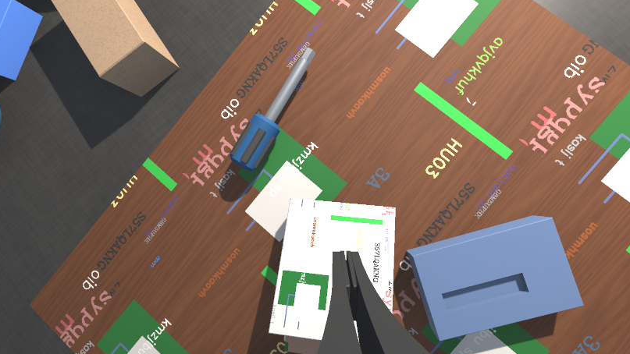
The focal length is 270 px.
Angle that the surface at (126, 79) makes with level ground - 90°
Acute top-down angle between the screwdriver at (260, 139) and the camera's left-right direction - 58°
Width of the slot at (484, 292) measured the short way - 1.4 cm
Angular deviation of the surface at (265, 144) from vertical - 37°
